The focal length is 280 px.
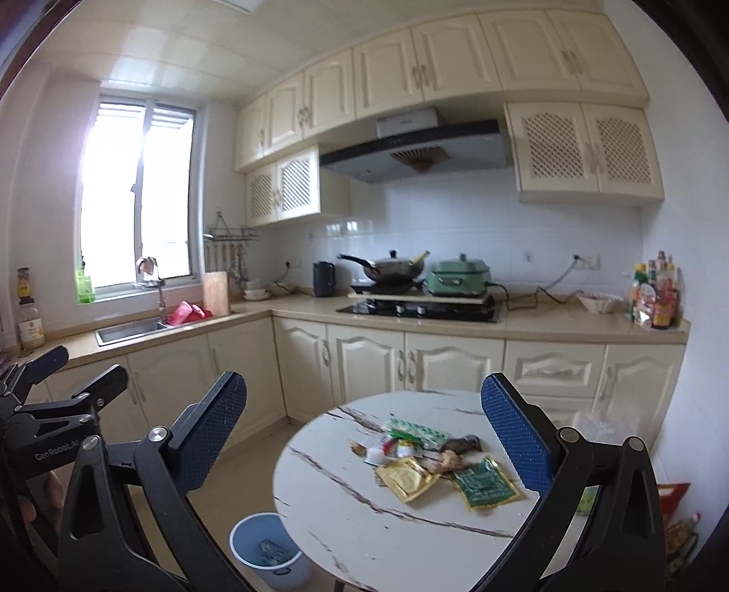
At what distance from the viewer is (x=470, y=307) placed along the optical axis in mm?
1272

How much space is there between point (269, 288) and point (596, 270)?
7.271 feet

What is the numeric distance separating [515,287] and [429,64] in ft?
4.129

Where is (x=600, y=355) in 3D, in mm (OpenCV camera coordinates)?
(872, 225, 732)

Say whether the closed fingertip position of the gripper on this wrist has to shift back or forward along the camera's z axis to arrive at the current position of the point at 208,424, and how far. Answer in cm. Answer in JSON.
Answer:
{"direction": "back", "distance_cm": 5.1}

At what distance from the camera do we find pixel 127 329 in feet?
3.807

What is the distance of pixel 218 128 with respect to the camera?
1760 millimetres

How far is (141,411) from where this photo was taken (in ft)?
2.939

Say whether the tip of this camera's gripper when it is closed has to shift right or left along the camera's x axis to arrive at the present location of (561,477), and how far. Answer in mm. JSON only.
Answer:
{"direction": "right", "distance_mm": 52}

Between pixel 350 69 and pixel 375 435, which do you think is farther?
pixel 350 69

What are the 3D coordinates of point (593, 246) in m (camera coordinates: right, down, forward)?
(1.249, -0.253, 1.113)

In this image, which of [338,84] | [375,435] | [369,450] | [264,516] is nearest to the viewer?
[369,450]

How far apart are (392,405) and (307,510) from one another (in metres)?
0.367

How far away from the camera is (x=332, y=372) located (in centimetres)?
141.4

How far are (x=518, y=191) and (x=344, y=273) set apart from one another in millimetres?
1286

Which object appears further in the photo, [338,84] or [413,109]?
[338,84]

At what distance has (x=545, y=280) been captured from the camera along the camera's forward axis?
129.0 cm

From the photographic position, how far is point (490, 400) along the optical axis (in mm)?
102

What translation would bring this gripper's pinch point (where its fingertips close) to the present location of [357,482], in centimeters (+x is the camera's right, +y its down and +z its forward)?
(-0.5, 28.4, 27.6)

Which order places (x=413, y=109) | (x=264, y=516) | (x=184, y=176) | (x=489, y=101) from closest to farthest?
1. (x=264, y=516)
2. (x=489, y=101)
3. (x=413, y=109)
4. (x=184, y=176)

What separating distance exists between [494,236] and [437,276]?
1.800ft

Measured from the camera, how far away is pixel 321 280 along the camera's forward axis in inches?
75.83

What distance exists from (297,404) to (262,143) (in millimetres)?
1796

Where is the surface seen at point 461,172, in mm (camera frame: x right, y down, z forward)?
(588, -707, 1464)

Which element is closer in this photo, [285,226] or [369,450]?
[369,450]

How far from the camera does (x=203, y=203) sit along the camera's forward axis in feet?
5.713

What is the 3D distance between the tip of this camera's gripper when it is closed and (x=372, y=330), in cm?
112.1
